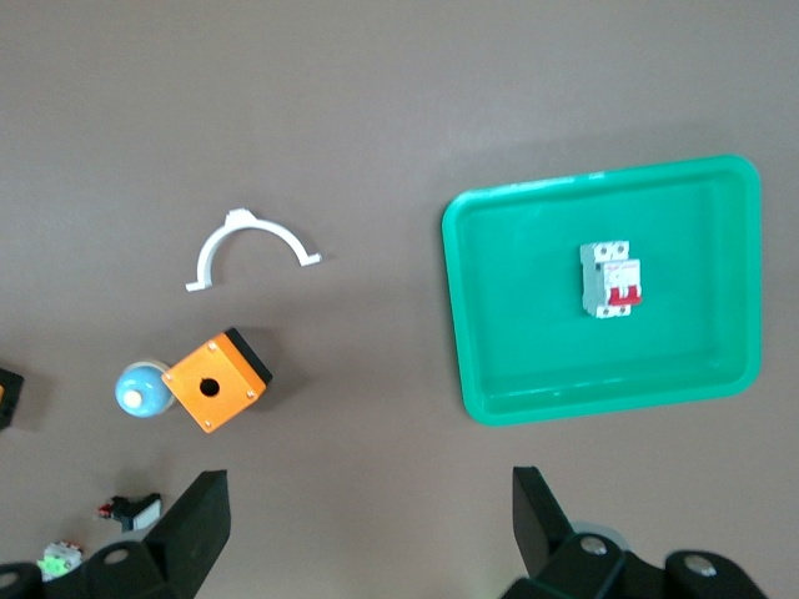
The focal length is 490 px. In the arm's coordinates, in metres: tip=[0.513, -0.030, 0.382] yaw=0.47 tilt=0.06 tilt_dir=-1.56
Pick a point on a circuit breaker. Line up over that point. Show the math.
Circuit breaker: at (612, 275)
Going straight down, the gripper lands at: (398, 295)
Error right in the picture ~ 0.214 m
Error up in the picture ~ 0.028 m
Picture right, in the arm's axes = (cos(yaw), sin(yaw)) = (cos(0.47), sin(0.47)) = (0.892, 0.453)
Picture up, in the arm's axes = (-sin(yaw), cos(yaw)) = (-0.453, 0.892)
Move = error right * picture right + error up * picture up = 0.214 * (0.892, 0.453) + 0.028 * (-0.453, 0.892) = (0.178, 0.122) m
Target = tip + move = (0.513, -0.030) + (0.178, 0.122) = (0.691, 0.092) m
Distance to move = sqrt(0.178**2 + 0.122**2) = 0.216 m
Lined up already (within 0.02 m)? 0.216 >= 0.02, so no
